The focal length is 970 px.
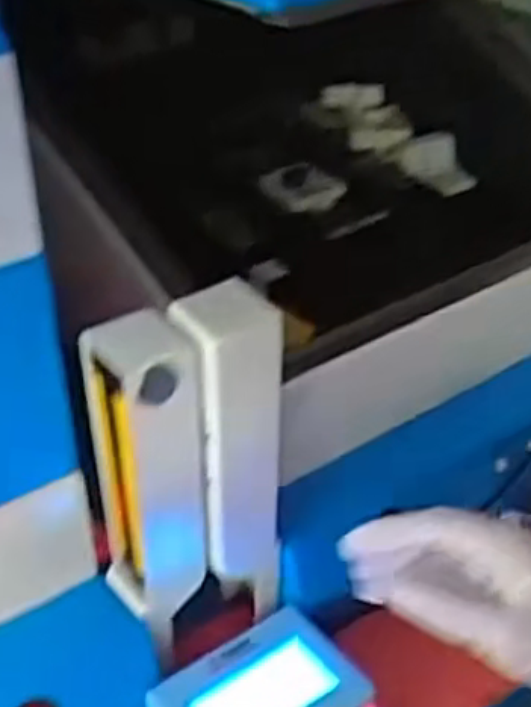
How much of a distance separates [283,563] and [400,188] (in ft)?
1.10

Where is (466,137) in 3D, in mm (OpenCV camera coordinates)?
(153, -160, 772)

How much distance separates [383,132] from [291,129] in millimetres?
77

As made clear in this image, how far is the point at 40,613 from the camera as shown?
497 millimetres

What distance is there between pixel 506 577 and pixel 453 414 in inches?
7.50

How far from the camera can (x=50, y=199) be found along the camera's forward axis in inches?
21.65

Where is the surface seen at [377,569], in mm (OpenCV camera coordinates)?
(57, 110, 484)

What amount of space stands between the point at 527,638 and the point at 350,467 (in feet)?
0.59

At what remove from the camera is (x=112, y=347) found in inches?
16.64

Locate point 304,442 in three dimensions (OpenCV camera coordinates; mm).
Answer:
(24, 56, 596)

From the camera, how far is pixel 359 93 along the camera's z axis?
807 millimetres

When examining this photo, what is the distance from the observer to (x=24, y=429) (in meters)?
0.44

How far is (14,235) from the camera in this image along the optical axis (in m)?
0.39

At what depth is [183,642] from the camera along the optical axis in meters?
0.58

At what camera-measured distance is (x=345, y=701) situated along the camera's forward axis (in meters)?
0.48

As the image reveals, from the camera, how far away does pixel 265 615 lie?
1.755ft
